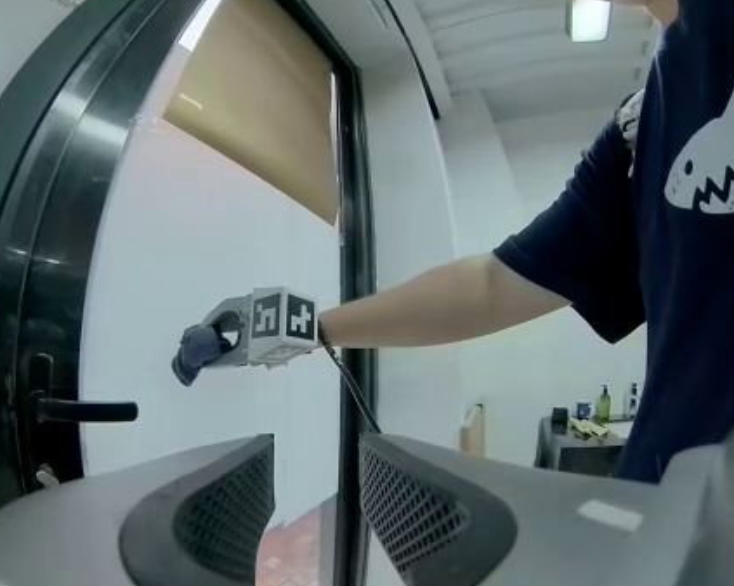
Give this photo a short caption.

Person reaching toward a door

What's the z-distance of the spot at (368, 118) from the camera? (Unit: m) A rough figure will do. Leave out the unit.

0.99

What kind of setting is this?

A white-walled indoor room, by a door

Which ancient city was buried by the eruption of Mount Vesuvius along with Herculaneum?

Pompeii

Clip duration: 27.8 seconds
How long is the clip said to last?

The clip is said to last 27.8 seconds.

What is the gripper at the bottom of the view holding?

Nothing, it is empty

